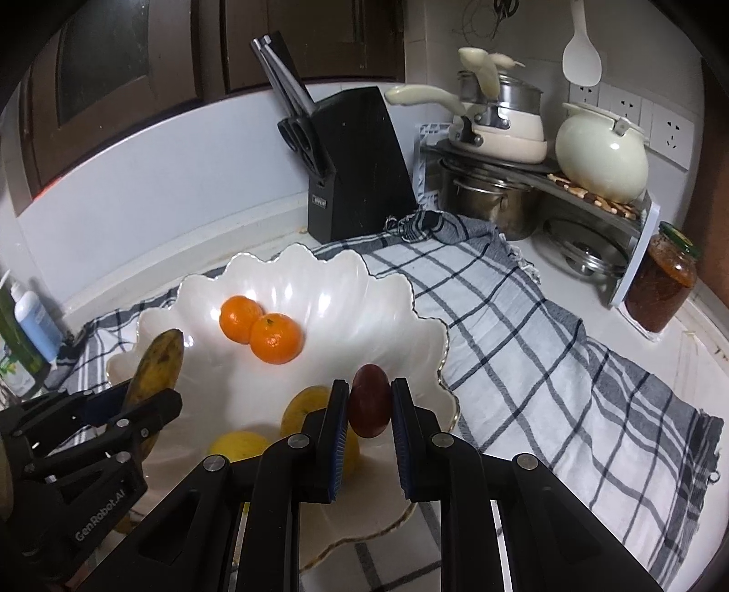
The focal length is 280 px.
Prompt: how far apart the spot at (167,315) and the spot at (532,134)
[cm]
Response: 53.6 cm

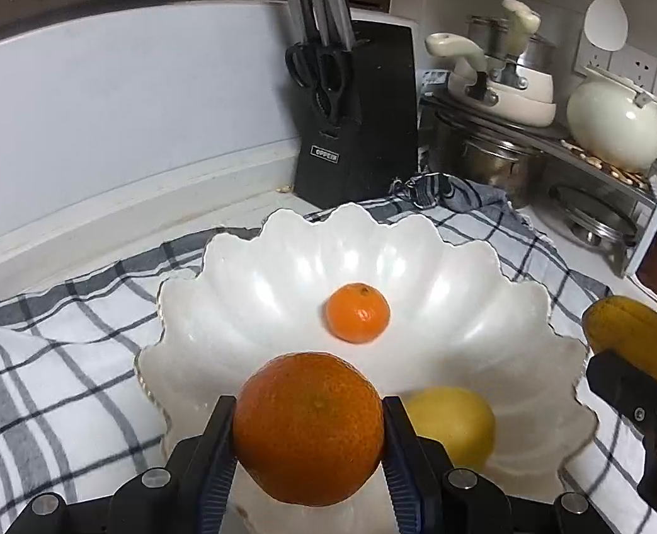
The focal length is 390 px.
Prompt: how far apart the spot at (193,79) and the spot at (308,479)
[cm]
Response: 40.2 cm

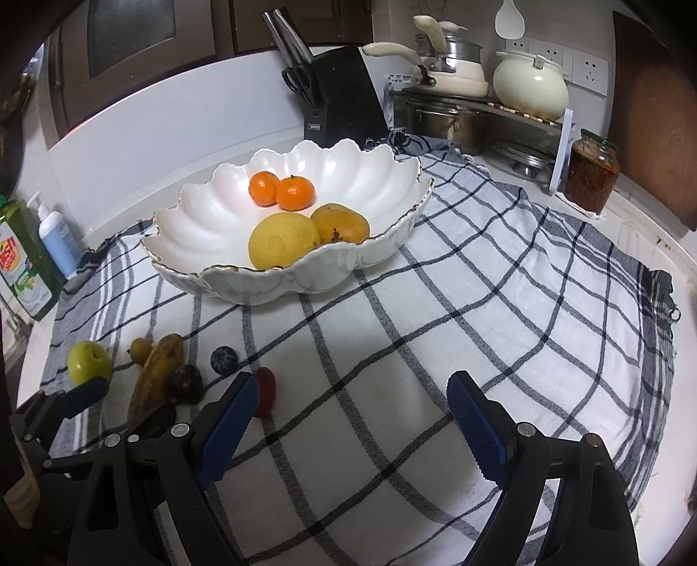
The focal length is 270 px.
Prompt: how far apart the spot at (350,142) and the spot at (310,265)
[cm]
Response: 25.3 cm

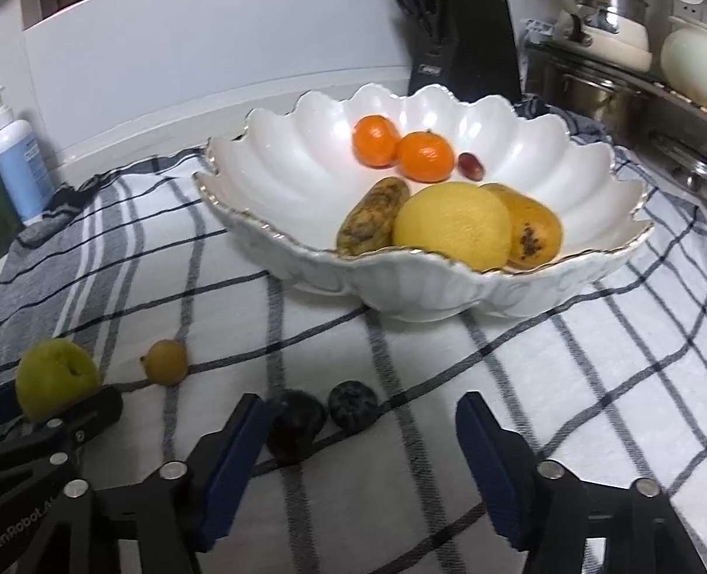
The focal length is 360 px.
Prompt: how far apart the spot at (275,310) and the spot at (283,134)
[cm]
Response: 16.1 cm

